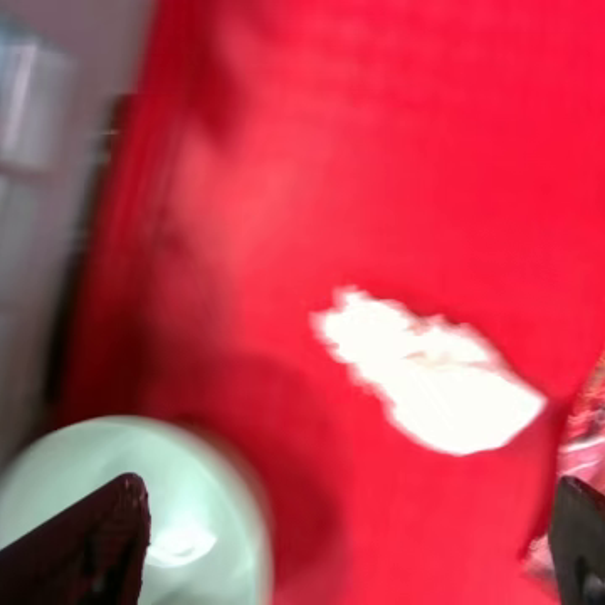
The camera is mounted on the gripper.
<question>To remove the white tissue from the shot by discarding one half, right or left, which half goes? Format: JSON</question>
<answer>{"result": "right"}</answer>
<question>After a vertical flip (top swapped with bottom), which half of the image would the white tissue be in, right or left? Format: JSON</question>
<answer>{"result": "right"}</answer>
